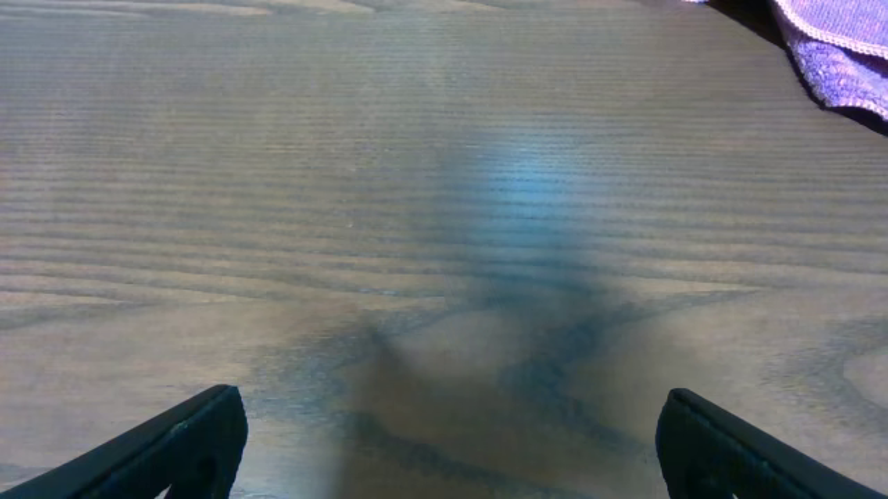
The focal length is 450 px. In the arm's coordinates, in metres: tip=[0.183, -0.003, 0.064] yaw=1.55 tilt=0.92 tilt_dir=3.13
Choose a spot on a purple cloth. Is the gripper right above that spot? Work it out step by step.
Purple cloth: at (834, 29)
Where the gripper would land: (444, 436)
Error right in the image ≈ 0.196 m
Error up in the image ≈ 0.192 m
Image right, in the arm's axes = (cos(yaw), sin(yaw)) = (cos(1.55), sin(1.55)) = (0.021, 1.000)
Image up, in the arm's axes = (-sin(yaw), cos(yaw)) = (-1.000, 0.021)
Move = error right × image right + error up × image up = 0.196 × (0.021, 1.000) + 0.192 × (-1.000, 0.021) = (-0.188, 0.200) m
New position = tip + move = (0.183, -0.003) + (-0.188, 0.200) = (-0.005, 0.197) m
Length of the move = √((-0.188)² + 0.200²) = 0.274 m
Lined up (within 0.02 m)? 0.274 ≥ 0.02, so no
